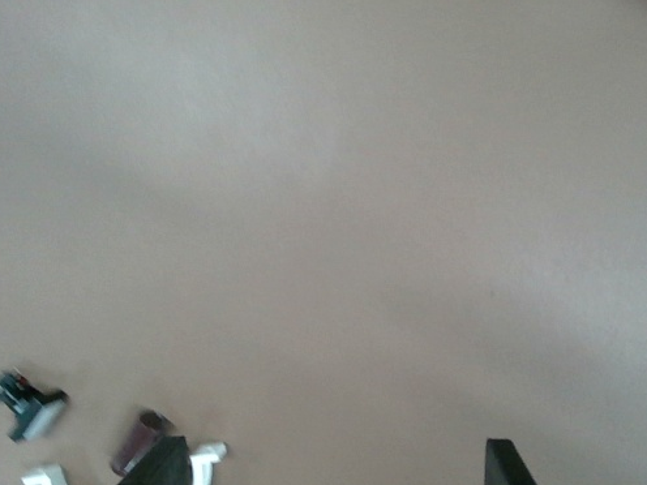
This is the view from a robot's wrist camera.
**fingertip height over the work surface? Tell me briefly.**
The drop is 32.3 cm.

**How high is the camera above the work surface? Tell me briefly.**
It's 47.7 cm up.

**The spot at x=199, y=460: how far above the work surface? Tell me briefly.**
Its height is 2.2 cm.

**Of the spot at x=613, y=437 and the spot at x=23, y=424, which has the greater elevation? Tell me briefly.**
The spot at x=23, y=424 is higher.

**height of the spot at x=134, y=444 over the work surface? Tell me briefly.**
It's 2.6 cm up.

